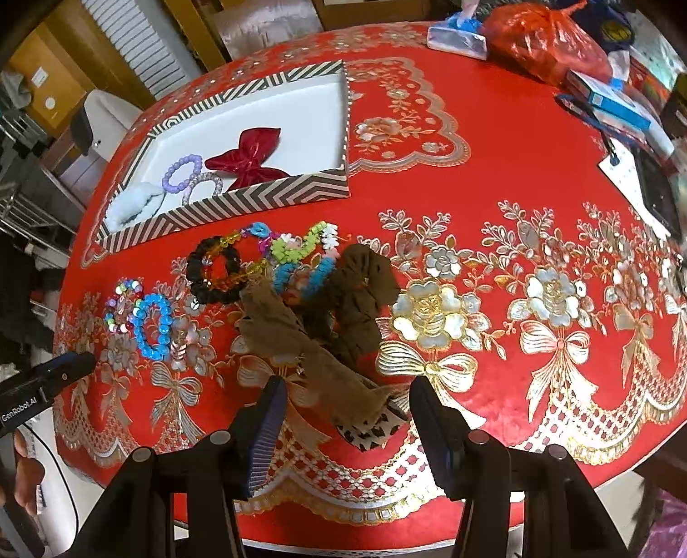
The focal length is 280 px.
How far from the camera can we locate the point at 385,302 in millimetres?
171

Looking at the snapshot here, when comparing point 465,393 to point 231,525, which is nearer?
point 231,525

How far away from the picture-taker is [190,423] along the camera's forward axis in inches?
7.14

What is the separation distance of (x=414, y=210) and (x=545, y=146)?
0.622 feet

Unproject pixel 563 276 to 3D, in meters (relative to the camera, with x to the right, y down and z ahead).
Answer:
(0.173, -0.007, 0.171)

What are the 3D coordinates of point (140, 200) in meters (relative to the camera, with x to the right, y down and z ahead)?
(-0.237, -0.100, 0.258)

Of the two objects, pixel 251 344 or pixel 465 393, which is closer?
pixel 465 393

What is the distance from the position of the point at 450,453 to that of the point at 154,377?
0.823ft

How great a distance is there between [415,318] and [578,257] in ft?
0.516

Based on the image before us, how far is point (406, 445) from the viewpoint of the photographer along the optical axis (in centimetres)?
15.2

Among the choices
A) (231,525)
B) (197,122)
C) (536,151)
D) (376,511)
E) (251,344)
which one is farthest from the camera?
(197,122)

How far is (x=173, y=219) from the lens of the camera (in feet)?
0.772

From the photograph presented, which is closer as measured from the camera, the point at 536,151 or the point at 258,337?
the point at 258,337

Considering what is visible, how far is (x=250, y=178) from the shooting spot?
0.240 m

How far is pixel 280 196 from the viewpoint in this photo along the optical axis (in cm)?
22.2

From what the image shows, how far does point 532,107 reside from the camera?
9.92 inches

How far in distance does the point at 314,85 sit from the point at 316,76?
0.050 feet

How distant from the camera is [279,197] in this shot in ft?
0.731

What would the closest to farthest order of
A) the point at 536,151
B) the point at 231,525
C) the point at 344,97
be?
the point at 231,525 → the point at 536,151 → the point at 344,97

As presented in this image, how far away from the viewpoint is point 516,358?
0.520ft

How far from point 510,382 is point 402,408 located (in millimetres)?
76

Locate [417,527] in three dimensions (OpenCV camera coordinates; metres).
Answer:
(0.050, 0.162, 0.125)

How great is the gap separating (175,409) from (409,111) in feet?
1.237
